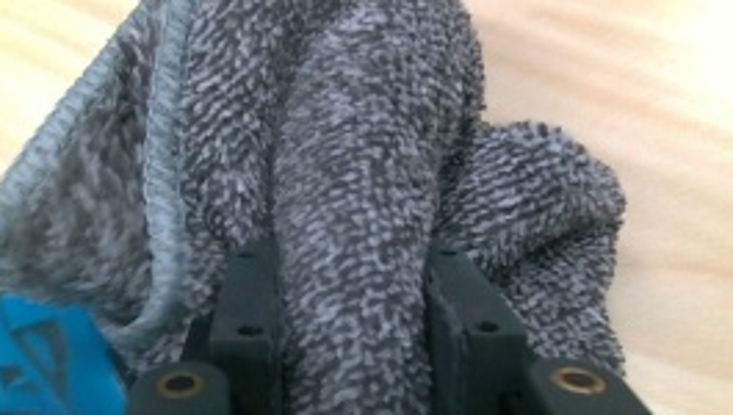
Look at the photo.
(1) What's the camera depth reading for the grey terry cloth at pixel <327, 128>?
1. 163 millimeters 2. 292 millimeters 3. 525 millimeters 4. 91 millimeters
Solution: 4
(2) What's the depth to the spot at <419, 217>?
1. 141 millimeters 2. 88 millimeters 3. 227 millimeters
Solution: 2
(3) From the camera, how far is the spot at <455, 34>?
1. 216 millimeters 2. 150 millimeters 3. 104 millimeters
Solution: 3
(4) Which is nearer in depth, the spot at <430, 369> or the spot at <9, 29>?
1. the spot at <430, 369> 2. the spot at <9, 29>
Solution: 1
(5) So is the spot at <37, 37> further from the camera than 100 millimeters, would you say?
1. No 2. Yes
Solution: 2
